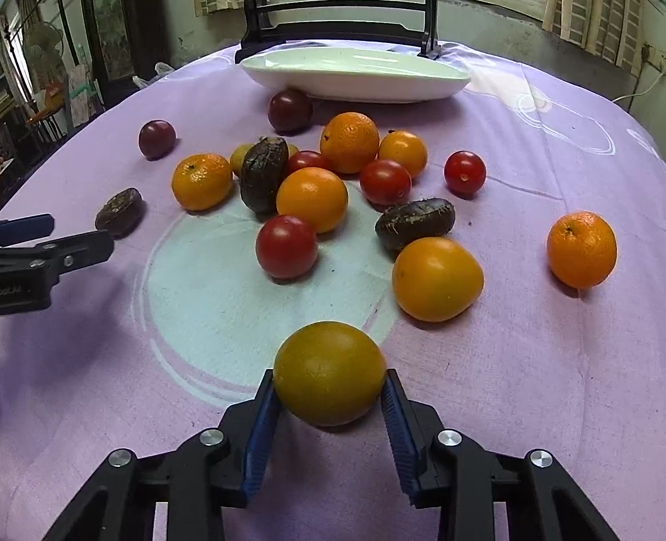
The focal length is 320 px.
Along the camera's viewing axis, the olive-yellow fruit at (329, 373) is 4 in out.
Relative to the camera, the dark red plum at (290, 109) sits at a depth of 9 in.
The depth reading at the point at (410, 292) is 5 in.
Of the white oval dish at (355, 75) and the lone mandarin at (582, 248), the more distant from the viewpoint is the white oval dish.
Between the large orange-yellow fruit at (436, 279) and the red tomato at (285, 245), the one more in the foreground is the large orange-yellow fruit.
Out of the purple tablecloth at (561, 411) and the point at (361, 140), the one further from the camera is the point at (361, 140).
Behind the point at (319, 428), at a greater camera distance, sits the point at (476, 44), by 27 in.
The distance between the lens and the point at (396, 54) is 14 in.
